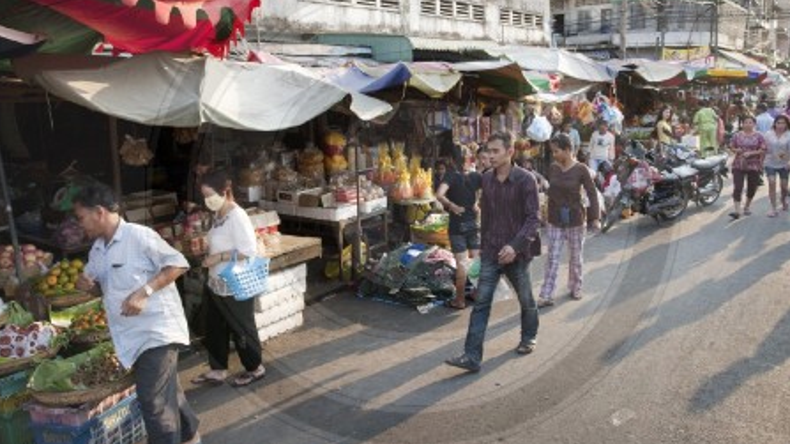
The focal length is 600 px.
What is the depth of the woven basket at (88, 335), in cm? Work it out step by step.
Edges: (71, 339), (109, 335)
Real size ~ 28.7 cm
Size in pixels = sqrt((109 - 71)**2 + (339 - 335)**2) = 38 px
Distance = focal length * real size / size in pixels = 600 * 28.7 / 38 = 453.2 cm
